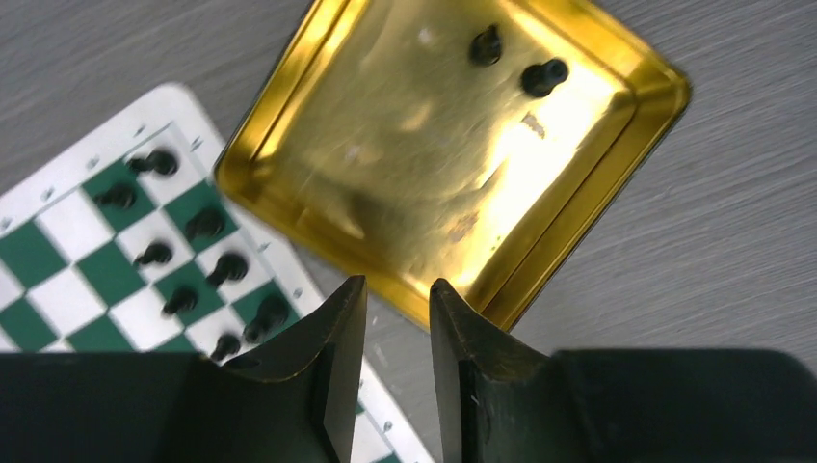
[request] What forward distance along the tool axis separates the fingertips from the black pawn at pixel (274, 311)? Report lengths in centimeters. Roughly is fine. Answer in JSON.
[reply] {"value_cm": 5}
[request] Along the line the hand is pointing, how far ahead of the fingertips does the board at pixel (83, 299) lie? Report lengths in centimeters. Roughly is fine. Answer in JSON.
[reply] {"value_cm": 6}
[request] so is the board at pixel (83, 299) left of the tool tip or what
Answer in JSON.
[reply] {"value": true}
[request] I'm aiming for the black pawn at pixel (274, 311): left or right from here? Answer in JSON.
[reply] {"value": "left"}
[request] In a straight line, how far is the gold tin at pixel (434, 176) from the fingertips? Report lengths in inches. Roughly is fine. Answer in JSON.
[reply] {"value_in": 5}
